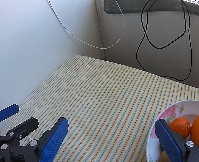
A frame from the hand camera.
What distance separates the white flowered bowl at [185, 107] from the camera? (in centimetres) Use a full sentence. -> The distance between the lens and the white flowered bowl at [185, 107] is 16.1 centimetres.
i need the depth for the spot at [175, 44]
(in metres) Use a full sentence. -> The spot at [175, 44] sits 0.337 metres from the camera.
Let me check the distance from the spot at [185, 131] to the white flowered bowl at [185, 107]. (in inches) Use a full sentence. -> A string stretched from the spot at [185, 131] to the white flowered bowl at [185, 107] would measure 2.1 inches.
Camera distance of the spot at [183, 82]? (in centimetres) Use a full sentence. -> The distance from the camera to the spot at [183, 82] is 40.3 centimetres.
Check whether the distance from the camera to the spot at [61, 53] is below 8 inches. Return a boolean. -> false
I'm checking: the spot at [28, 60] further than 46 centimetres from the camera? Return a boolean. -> false
